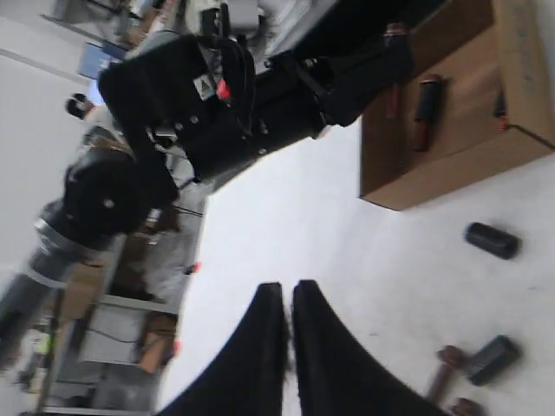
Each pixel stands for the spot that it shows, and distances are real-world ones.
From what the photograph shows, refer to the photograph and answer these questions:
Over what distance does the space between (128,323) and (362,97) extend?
2156 mm

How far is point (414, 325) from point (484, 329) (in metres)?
0.060

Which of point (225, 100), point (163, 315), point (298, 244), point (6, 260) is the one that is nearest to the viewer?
point (225, 100)

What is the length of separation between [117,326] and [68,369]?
14.48 inches

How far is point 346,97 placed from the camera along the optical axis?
11.23 inches

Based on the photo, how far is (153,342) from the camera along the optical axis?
219.4 cm

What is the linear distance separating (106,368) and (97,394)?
140 mm

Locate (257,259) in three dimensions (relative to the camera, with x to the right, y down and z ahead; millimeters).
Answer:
(-33, 98, 597)

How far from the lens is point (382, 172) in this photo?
1.306 ft

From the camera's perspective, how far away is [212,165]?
11.94 inches

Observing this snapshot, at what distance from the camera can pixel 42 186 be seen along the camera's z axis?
324.5cm

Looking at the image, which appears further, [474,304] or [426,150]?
[426,150]

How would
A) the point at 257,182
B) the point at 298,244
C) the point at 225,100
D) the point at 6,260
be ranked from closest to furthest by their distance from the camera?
1. the point at 225,100
2. the point at 298,244
3. the point at 257,182
4. the point at 6,260

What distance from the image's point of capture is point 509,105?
0.273m

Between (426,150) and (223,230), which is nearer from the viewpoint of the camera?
(426,150)

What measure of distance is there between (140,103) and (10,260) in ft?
11.299

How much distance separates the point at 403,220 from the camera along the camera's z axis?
1.242 ft

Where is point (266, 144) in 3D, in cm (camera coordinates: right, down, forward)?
(-1.0, -3.2, 30.2)

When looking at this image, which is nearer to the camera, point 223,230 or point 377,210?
point 377,210

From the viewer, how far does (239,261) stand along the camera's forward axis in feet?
2.113

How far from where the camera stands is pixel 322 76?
288 mm

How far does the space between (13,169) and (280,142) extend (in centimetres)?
347.8

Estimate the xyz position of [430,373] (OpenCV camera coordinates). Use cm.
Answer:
(2.6, 3.2, 7.6)
